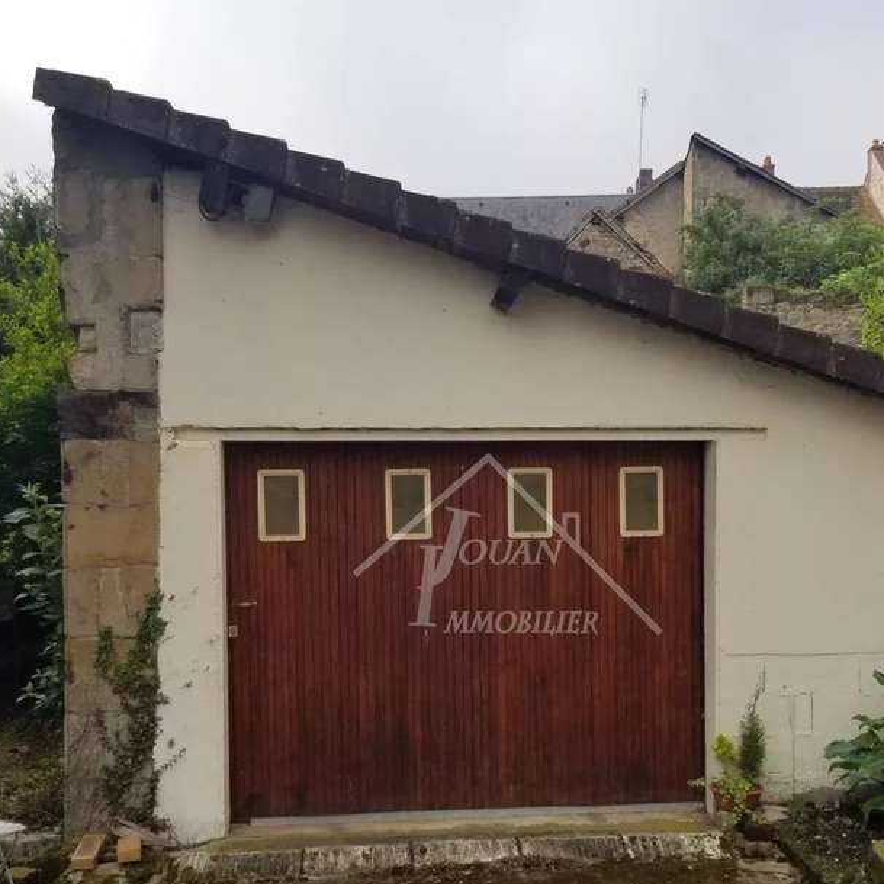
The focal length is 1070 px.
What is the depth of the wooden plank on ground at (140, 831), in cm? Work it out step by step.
Opposite edges: (111, 828), (177, 840)
Actual span ≈ 34.4 cm
Span in the image = √((177 − 111)² + (840 − 828)²) = 67 px
Distance = focal length × actual span ÷ span in the image = 1070 × 34.4 ÷ 67 = 549.4 cm
